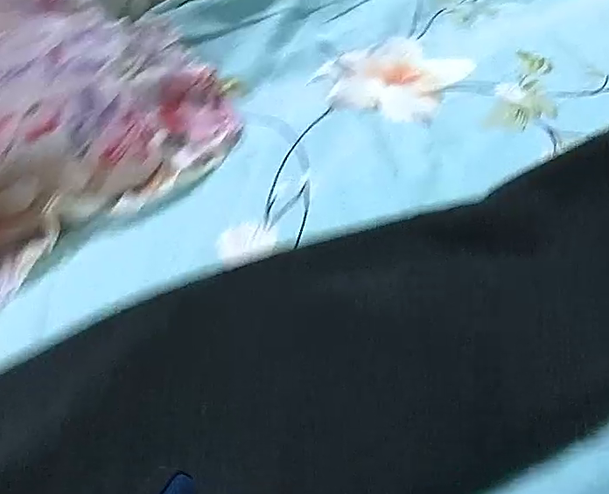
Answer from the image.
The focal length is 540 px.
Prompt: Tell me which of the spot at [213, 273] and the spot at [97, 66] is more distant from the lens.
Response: the spot at [97, 66]

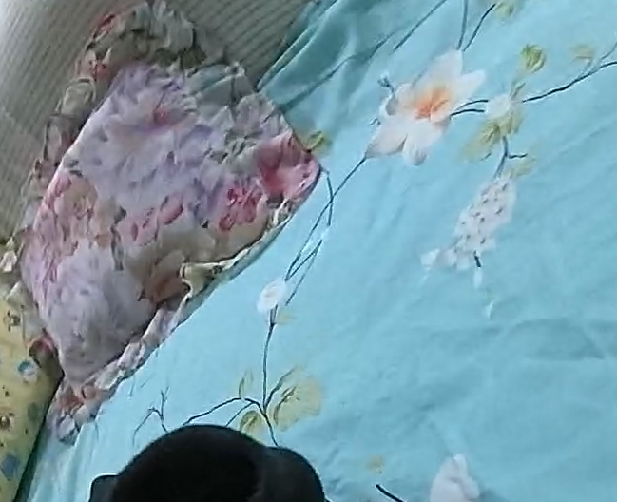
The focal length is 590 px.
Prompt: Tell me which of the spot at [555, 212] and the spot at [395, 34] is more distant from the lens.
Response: the spot at [395, 34]

